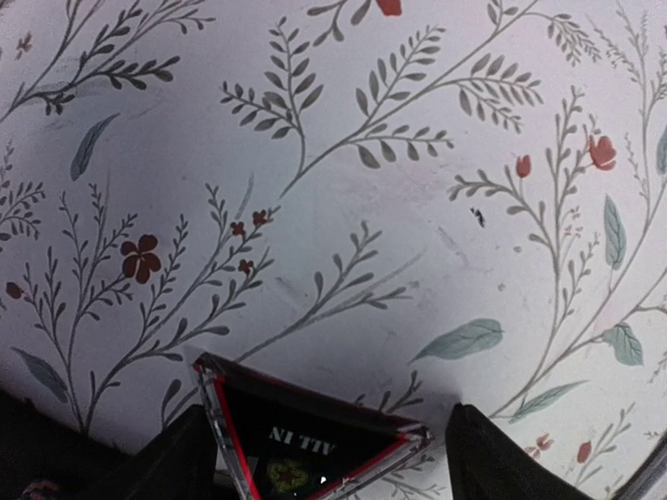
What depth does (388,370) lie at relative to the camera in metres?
0.09

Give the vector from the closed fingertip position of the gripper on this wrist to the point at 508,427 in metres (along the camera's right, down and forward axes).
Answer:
(0.056, 0.007, 0.000)

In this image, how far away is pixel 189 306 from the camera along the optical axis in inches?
3.62

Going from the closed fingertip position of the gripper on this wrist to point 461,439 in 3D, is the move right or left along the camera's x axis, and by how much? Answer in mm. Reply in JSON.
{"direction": "right", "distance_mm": 36}

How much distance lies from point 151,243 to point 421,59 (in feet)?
0.29

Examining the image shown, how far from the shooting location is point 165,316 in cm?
9.2

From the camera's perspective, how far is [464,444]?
0.266 ft

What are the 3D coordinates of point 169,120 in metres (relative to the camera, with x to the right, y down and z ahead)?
(-0.045, -0.035, 0.088)

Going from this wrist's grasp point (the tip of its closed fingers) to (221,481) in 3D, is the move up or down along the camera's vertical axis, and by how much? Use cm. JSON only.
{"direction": "down", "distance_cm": 2.6}

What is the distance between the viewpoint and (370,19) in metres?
0.09

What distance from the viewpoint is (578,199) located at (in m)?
0.09

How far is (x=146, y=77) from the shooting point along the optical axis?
0.09 metres

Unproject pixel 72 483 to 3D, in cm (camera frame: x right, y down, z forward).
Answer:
(-10.4, 9.6, 9.4)

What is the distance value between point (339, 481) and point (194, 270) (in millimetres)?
74

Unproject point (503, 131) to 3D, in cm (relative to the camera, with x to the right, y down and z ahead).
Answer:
(4.8, -3.1, 8.7)

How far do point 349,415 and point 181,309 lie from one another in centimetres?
5.5

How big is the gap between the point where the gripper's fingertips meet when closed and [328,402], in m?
0.008

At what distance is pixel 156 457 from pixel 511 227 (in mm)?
105

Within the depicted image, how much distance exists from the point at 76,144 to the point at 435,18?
4.49 inches

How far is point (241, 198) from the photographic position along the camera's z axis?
8.9cm

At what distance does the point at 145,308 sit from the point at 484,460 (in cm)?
9.9

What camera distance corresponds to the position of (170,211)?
0.09 metres
